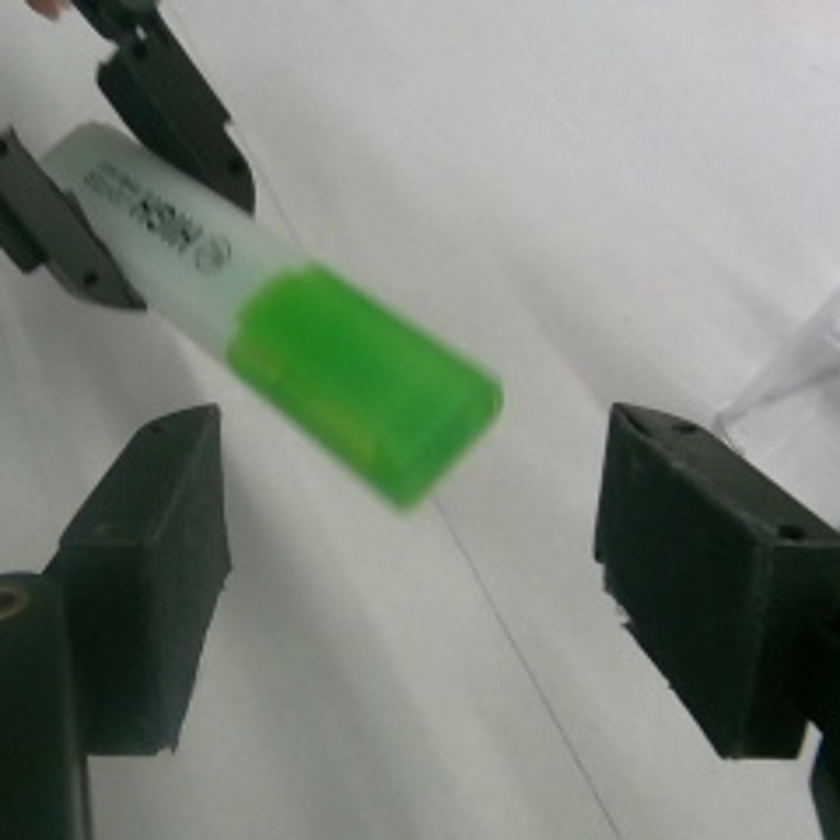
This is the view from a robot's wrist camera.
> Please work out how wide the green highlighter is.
2.4 centimetres.
